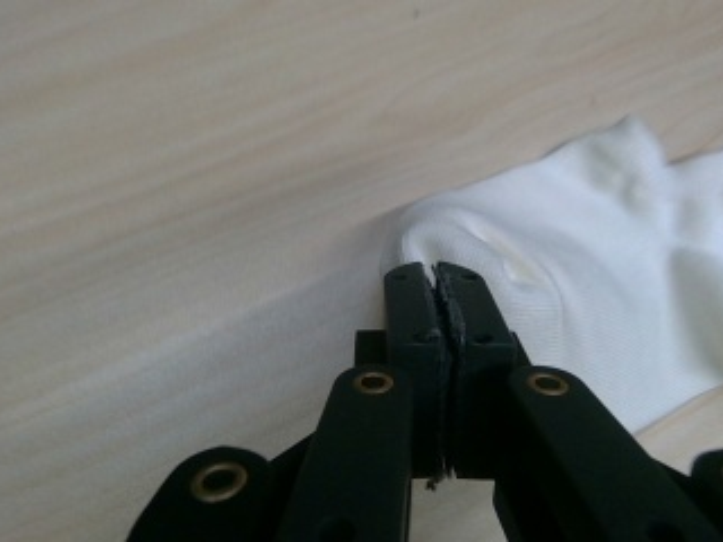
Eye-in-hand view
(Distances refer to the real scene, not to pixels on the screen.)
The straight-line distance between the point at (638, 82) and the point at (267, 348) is 0.155 m.
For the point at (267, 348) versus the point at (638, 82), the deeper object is the point at (638, 82).
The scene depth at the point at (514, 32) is 0.173 m.
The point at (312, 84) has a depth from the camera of 0.159 m.
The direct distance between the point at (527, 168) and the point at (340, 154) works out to 0.057 m.
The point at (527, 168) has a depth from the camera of 0.146 m.
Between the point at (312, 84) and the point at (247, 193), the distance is 0.044 m.
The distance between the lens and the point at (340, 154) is 0.149 m.
